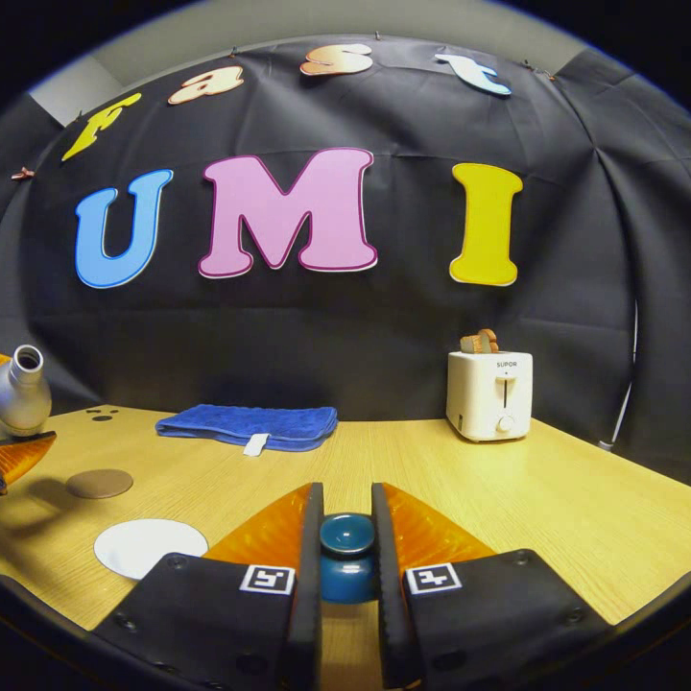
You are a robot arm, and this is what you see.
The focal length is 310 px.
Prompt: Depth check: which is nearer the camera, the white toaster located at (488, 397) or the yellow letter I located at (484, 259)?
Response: white toaster

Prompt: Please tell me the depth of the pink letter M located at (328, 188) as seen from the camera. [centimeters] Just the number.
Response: 53.8

